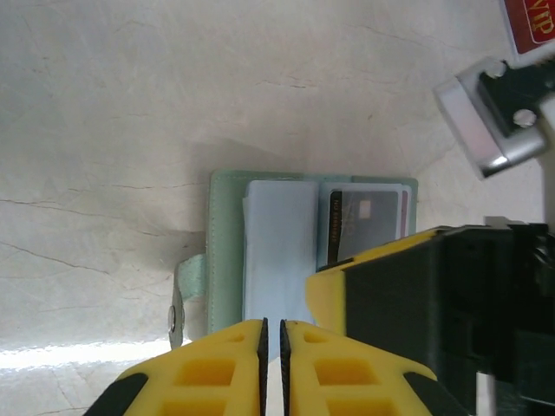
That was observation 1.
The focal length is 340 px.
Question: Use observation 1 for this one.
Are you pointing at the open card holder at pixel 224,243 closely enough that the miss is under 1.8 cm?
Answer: no

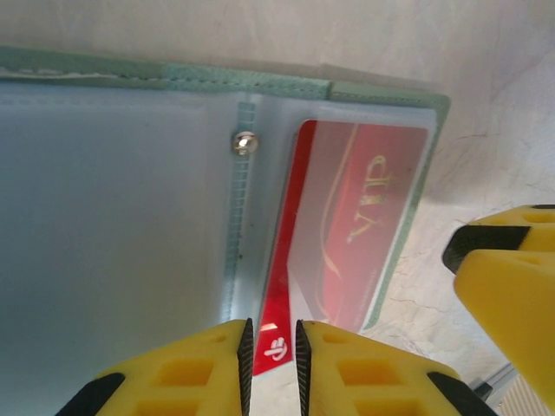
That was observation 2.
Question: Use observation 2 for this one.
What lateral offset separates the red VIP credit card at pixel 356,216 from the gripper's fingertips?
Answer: right 2.6 cm

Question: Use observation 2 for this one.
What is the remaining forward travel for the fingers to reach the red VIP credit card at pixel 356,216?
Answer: roughly 2.8 cm

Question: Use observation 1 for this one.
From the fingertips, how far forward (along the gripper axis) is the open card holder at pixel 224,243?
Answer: roughly 9.0 cm

